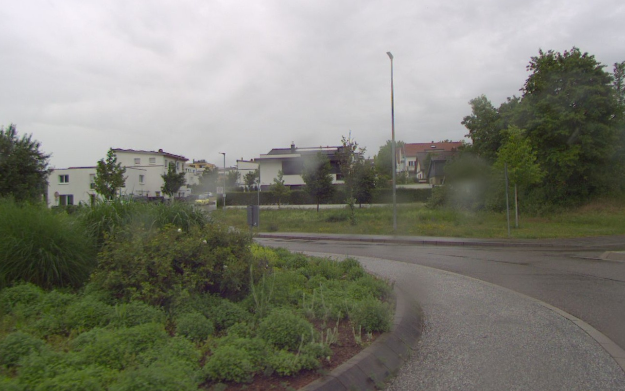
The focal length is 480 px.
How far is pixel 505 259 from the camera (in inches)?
501

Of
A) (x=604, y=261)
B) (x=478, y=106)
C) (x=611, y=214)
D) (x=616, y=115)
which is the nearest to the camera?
(x=604, y=261)

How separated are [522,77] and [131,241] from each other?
34.6m

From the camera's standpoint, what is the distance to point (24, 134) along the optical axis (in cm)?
3763

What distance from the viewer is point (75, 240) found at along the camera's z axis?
6.21 m

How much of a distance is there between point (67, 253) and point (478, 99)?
4594cm

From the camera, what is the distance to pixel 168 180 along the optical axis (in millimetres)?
69895

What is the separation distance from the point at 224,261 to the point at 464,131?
47771mm

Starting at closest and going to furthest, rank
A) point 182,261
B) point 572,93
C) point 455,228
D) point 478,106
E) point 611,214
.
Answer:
point 182,261 < point 455,228 < point 611,214 < point 572,93 < point 478,106

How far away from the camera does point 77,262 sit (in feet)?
20.4

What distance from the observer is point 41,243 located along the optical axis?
5963mm

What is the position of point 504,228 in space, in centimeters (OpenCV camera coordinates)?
(932, 154, 2421)

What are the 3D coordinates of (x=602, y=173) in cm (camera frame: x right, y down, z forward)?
(1847, -134, 3205)

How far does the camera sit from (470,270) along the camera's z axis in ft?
35.2

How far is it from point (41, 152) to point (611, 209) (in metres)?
40.6

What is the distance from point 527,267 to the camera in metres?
11.2

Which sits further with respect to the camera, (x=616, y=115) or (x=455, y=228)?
(x=616, y=115)

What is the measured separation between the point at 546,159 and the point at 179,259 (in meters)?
31.9

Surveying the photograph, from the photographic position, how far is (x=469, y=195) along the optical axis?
129 ft

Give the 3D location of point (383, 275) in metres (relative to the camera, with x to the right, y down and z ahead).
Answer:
(1.36, 1.47, 9.45)

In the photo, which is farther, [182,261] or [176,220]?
[176,220]

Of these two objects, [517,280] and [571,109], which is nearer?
[517,280]

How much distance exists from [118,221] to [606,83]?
33.7 m
